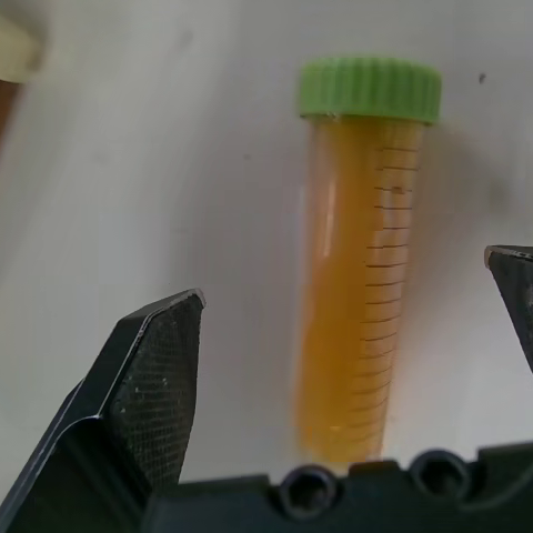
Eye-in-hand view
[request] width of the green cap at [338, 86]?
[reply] 1.2 cm.
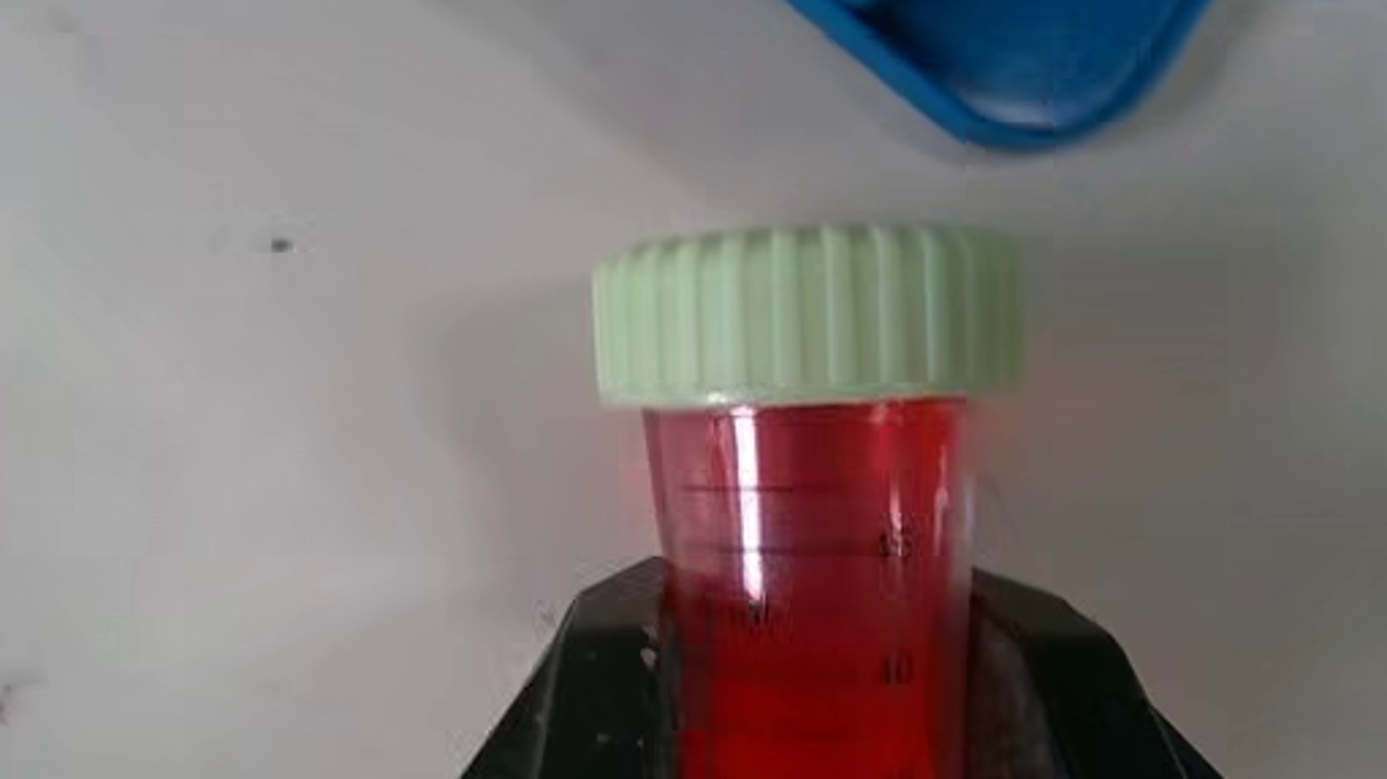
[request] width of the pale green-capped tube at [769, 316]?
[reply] 1.3 cm.
